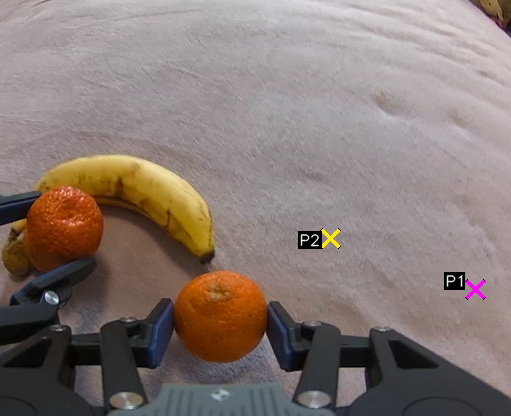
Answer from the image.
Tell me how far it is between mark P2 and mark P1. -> 5.1 in
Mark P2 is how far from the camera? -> 8.7 in
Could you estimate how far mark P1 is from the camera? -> 8.1 in
